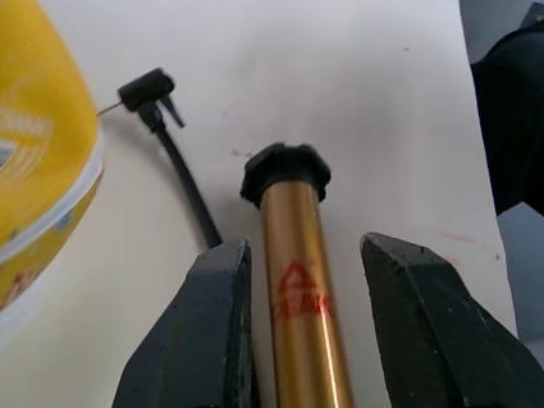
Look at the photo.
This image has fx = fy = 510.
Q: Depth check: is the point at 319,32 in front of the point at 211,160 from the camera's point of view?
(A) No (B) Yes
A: (A)
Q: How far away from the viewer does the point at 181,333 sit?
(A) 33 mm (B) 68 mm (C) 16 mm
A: (B)
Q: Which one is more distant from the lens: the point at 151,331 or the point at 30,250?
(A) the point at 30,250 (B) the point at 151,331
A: (A)
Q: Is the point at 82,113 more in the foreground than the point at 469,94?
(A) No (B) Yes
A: (B)
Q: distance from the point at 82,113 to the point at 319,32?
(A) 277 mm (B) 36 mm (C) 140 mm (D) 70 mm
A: (A)
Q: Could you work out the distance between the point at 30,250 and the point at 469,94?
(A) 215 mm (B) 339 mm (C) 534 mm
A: (B)
